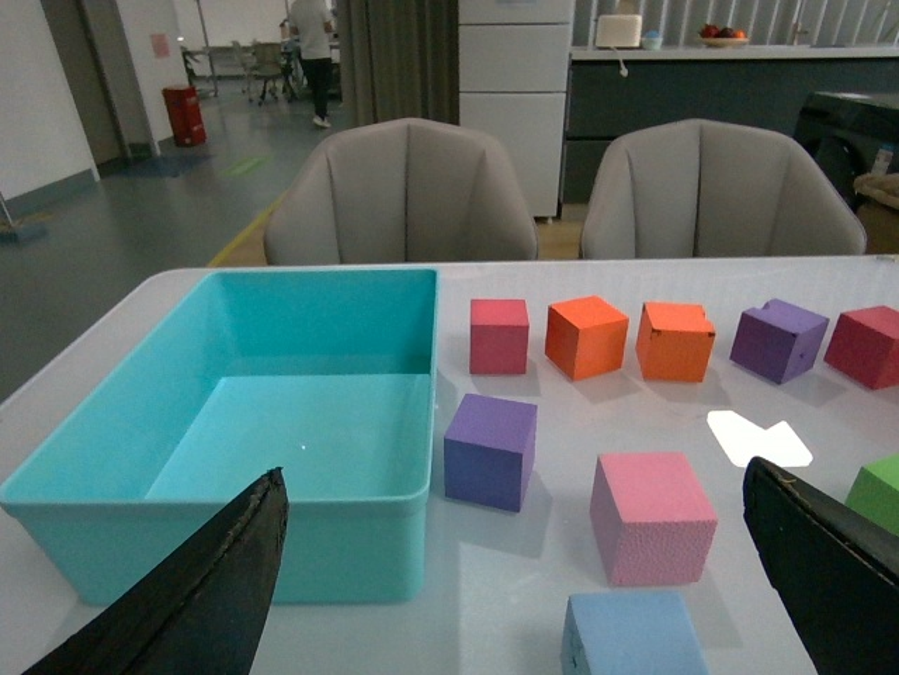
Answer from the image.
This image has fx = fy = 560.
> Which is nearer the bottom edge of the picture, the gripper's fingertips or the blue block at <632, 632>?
the blue block at <632, 632>
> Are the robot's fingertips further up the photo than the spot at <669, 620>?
yes
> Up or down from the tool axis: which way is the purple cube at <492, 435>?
down
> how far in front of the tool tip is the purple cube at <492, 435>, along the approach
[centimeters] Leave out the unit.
23.7
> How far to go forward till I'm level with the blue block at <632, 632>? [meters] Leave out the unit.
0.089
